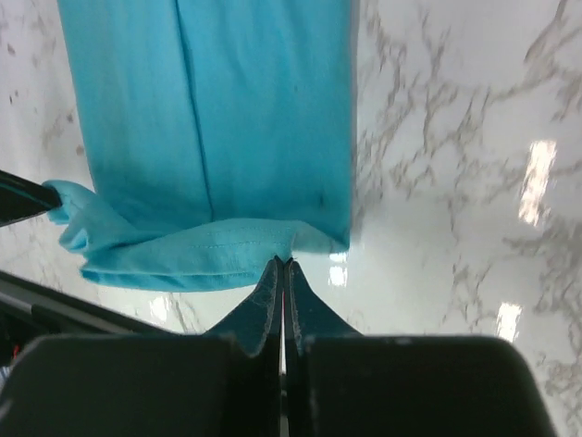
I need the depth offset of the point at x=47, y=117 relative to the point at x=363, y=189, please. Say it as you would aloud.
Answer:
eleven centimetres
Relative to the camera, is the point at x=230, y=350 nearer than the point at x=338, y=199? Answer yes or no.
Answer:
yes
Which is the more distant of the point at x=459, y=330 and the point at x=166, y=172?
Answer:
the point at x=166, y=172
